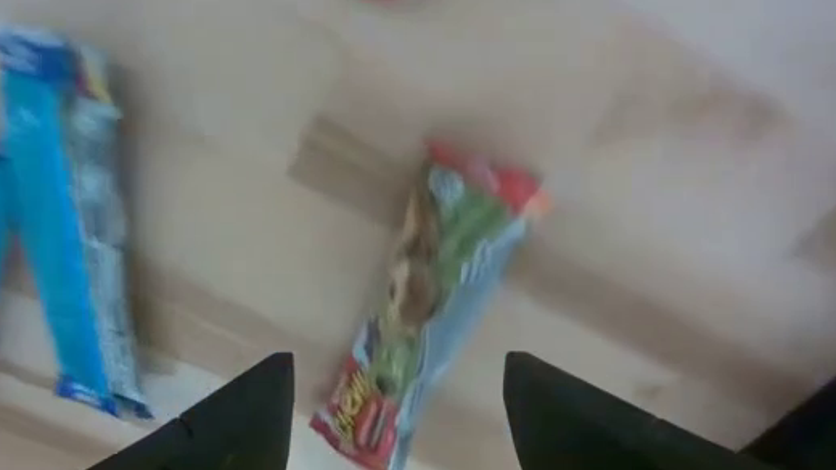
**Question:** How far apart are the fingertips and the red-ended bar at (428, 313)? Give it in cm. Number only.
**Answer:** 8

